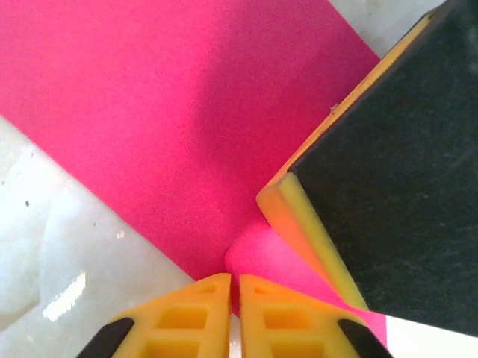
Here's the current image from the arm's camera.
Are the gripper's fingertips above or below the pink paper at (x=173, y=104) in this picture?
below

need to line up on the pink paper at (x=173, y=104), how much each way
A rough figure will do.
left by 19 mm, up by 54 mm

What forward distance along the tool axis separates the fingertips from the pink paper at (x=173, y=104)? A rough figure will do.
21 mm

